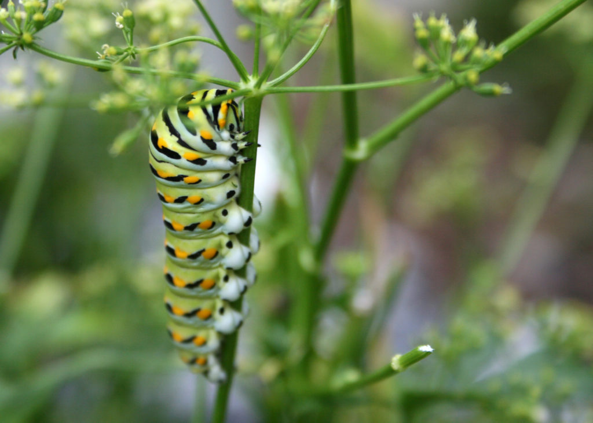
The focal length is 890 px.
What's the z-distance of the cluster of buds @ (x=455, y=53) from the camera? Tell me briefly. I'd say 0.127 m.
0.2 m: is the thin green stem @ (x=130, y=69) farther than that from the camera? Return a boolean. False
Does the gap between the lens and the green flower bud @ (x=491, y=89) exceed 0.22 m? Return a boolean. False
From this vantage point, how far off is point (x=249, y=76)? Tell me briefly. Roughly 0.122 m from the viewpoint.
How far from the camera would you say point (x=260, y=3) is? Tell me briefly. It's roughly 0.123 m from the lens.
